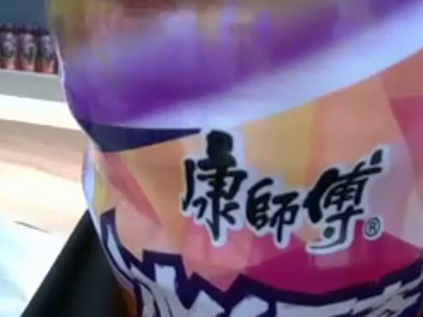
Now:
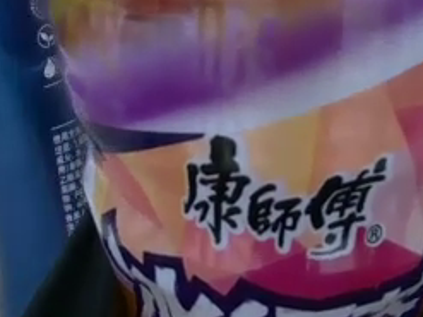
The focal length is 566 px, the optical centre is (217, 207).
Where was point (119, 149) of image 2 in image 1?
on the gripper
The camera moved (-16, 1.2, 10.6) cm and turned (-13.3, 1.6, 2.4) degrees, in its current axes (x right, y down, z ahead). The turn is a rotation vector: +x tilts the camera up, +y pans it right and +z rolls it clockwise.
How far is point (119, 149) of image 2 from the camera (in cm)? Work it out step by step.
In image 1: it moves with the camera, so can't triangulate
Depth by eye ≈ 7.0 cm
